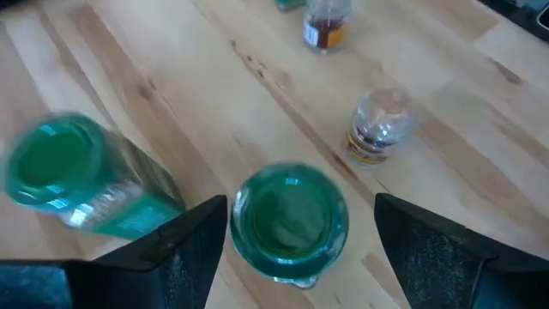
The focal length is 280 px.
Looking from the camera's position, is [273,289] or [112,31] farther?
[112,31]

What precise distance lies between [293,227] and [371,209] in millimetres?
127

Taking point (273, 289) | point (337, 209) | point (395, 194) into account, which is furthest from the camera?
point (395, 194)

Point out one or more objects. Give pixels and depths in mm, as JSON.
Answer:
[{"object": "green-lidded jar", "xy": [291, 222], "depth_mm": 102}]

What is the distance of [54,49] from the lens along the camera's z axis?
0.943ft

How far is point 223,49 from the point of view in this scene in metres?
0.277

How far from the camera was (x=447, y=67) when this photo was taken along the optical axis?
10.11 inches

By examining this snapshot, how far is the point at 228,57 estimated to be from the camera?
0.272m

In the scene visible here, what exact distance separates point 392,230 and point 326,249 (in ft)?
0.077

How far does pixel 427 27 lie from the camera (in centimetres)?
27.7

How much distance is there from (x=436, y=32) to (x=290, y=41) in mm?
146

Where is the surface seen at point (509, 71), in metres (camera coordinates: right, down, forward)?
(0.214, -0.078, 0.252)

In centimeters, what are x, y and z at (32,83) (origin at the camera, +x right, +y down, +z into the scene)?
(-24.0, -7.2, 27.1)

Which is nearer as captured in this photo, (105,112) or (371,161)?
(371,161)

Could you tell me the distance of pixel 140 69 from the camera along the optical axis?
0.272m

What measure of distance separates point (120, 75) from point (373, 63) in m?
0.245

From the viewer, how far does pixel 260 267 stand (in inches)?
3.93

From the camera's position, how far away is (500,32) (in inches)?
10.65
